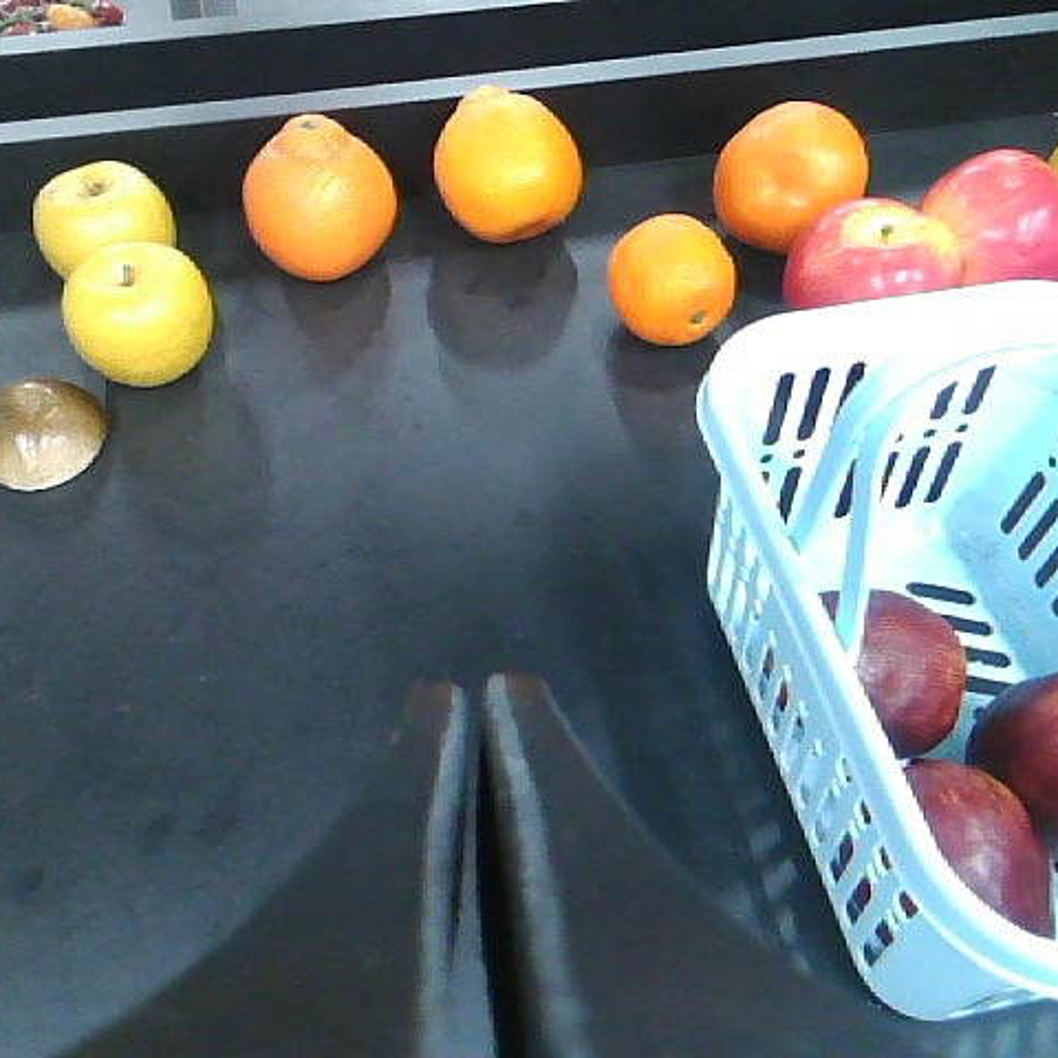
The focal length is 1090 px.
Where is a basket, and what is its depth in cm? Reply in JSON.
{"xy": [977, 450], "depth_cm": 53.0}
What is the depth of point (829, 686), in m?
0.36
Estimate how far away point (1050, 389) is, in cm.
49.2
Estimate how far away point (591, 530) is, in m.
0.57
